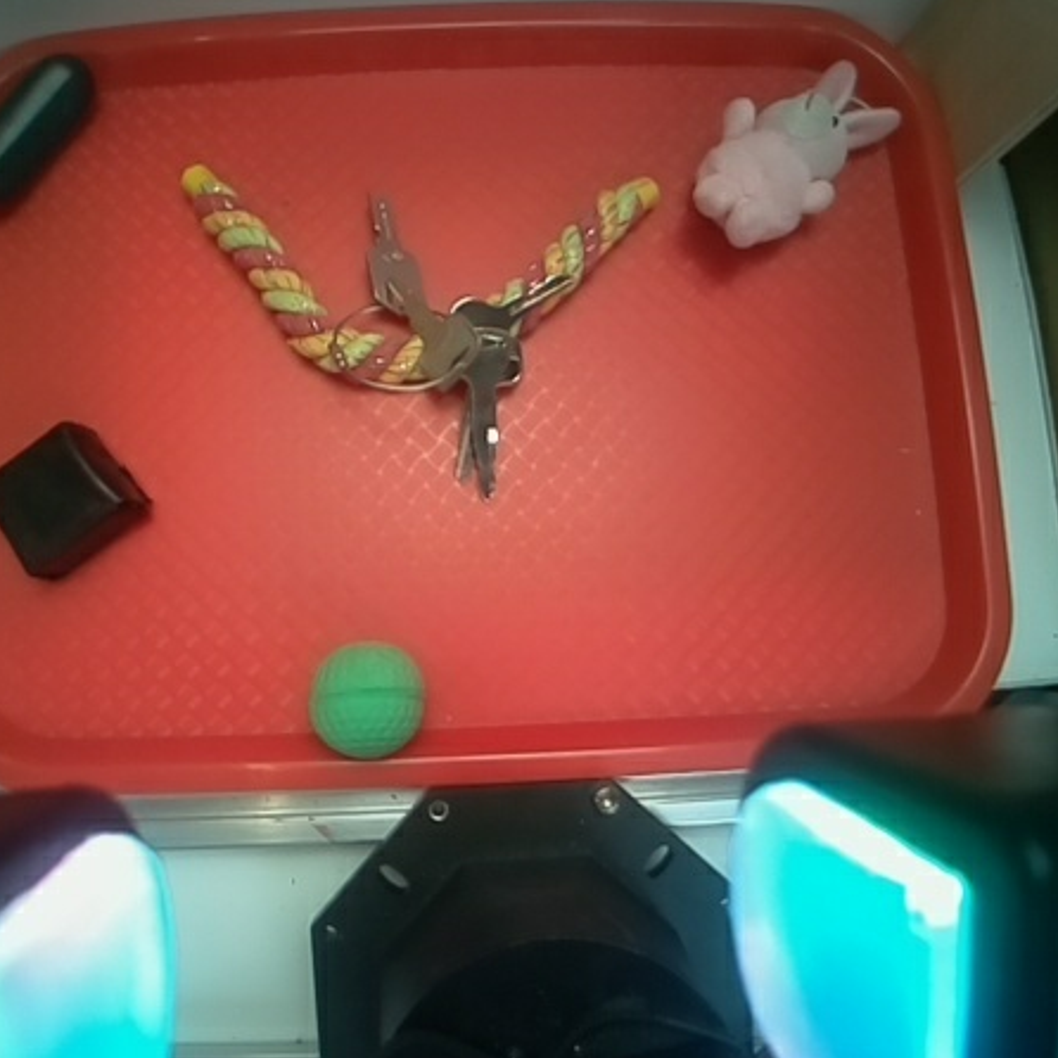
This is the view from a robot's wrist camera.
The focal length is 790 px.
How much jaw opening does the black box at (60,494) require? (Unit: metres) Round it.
That'd be about 0.05 metres.
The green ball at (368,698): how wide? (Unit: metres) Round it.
I'd estimate 0.04 metres.
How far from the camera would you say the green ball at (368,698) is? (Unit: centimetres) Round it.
Somewhere near 26 centimetres.
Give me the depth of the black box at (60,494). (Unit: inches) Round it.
About 11 inches.
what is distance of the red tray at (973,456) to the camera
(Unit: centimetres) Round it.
Estimated at 29 centimetres.
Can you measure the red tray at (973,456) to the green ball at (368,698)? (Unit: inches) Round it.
The distance is about 10 inches.
